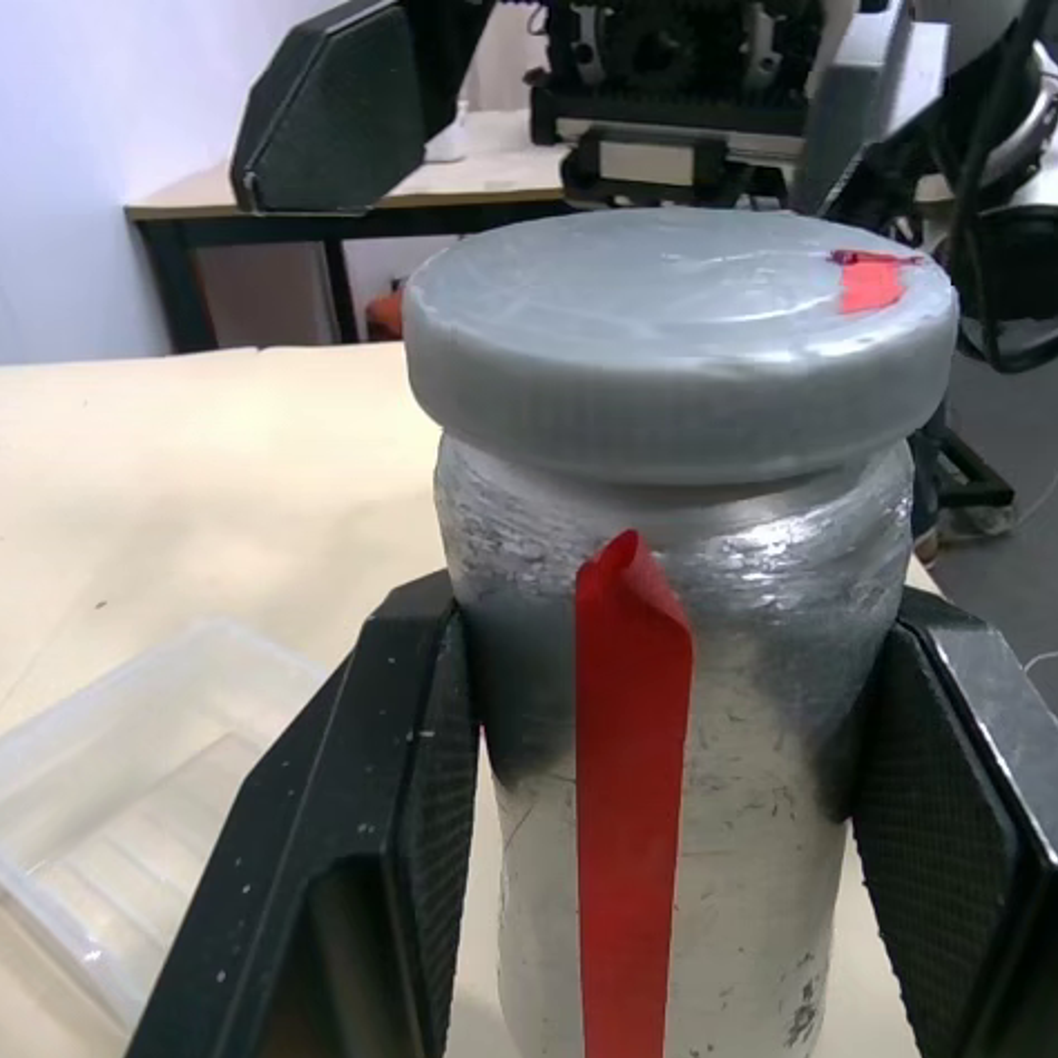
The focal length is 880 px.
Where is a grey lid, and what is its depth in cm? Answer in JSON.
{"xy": [630, 344], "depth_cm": 6.2}
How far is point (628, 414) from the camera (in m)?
0.061
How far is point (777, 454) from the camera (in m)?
0.063
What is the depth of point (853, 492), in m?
0.070
